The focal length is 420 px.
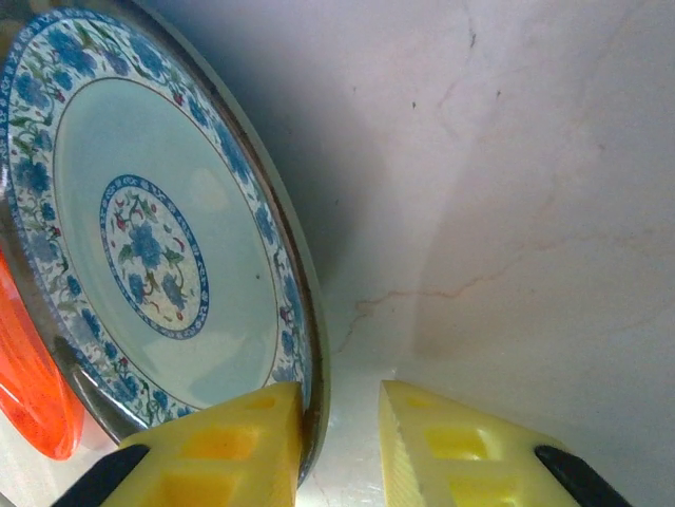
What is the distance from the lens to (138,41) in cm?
8.7

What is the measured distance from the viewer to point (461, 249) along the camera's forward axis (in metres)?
0.07

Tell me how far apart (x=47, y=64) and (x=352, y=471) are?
140 millimetres

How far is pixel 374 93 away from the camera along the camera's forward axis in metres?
0.07

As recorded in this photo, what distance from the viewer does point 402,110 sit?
0.07 m

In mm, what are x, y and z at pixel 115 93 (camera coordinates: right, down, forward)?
(-58, -42, 108)

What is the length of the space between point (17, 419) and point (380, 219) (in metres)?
0.28

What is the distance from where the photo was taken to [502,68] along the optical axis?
6.1cm

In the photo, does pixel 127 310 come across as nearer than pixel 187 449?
No

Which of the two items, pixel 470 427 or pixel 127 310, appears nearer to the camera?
pixel 470 427

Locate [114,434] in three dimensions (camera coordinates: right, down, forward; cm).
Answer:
(-8.5, 7.0, 15.8)

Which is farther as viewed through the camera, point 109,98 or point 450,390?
point 109,98

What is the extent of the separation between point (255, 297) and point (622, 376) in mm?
77

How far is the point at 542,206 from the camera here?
2.53 inches

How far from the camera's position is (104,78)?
0.351 ft

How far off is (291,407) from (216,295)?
4.7 centimetres

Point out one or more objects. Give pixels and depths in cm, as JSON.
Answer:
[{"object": "round blue-and-white patterned plate", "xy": [158, 242], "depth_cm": 12.2}]

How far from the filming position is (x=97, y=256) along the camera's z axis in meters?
0.15
